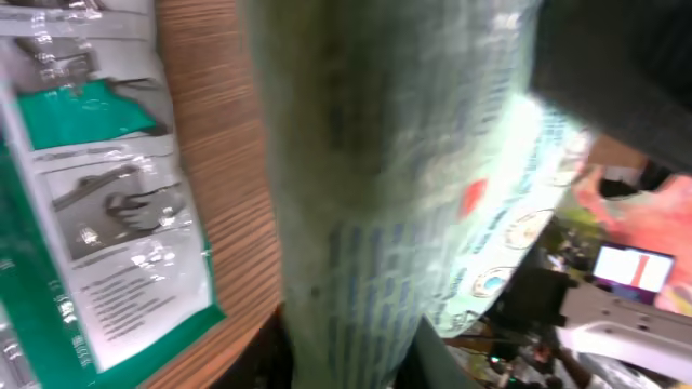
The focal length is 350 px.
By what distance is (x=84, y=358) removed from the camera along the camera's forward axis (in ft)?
0.503

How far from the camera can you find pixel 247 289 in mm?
237

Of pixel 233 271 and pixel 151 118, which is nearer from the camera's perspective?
pixel 151 118

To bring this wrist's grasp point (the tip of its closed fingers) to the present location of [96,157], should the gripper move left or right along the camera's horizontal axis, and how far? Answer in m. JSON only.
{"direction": "left", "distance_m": 0.101}

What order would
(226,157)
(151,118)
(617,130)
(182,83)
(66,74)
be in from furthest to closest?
(226,157) → (182,83) → (151,118) → (66,74) → (617,130)

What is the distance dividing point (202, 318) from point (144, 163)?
98mm

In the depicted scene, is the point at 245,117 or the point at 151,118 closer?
the point at 151,118

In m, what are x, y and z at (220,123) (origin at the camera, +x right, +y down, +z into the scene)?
(-0.069, -0.039, 0.191)

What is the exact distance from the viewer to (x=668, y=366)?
12.26 inches

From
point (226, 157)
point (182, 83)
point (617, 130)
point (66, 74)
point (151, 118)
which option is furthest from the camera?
point (226, 157)

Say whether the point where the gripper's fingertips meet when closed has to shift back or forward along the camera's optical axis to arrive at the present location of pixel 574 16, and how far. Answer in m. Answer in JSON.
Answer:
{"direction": "back", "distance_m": 0.048}

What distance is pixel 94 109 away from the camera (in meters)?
0.135

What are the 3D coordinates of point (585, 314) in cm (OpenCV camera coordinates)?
(24.6, 12.3, 35.7)

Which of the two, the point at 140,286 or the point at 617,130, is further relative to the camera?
the point at 140,286

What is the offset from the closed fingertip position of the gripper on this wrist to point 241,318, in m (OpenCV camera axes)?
(-0.071, 0.051, 0.145)

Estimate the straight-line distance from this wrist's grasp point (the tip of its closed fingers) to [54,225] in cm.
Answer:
12.3

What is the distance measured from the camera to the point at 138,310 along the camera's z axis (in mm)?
169

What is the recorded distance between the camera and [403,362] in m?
0.069

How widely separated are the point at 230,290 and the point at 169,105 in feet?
0.410

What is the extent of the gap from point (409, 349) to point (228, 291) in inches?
7.18

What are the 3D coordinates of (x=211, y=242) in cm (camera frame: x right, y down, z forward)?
(-8.0, 2.8, 20.6)

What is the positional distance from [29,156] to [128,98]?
0.039 meters

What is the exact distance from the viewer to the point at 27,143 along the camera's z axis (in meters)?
0.125

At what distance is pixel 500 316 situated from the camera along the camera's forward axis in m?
0.405

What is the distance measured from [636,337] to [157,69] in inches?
17.22

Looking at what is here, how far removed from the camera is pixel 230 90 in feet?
0.625
